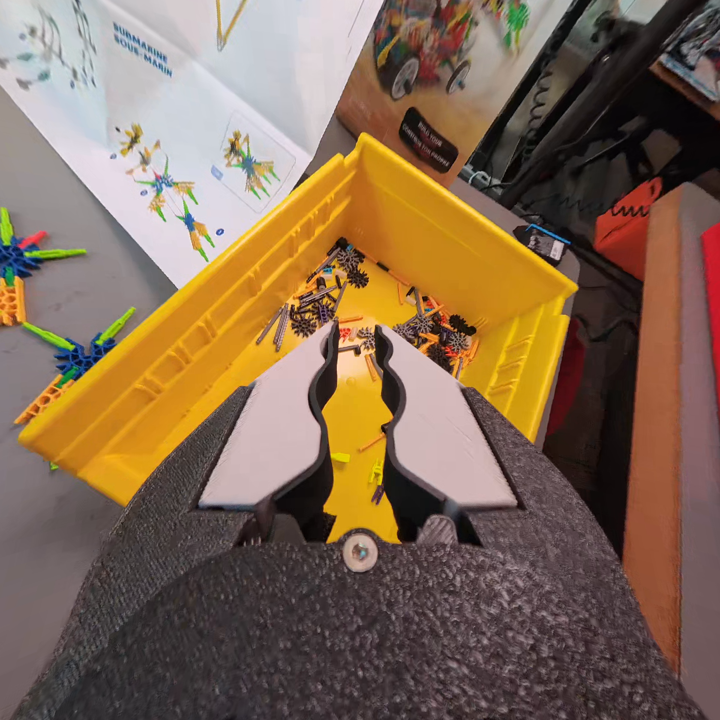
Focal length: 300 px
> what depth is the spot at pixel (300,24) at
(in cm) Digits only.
19.7
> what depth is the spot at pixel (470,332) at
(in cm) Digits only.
31.6
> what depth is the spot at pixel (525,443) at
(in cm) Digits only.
7.7
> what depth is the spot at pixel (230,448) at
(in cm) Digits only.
7.5
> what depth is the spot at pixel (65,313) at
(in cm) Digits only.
23.1
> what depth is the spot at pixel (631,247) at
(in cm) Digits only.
155.2
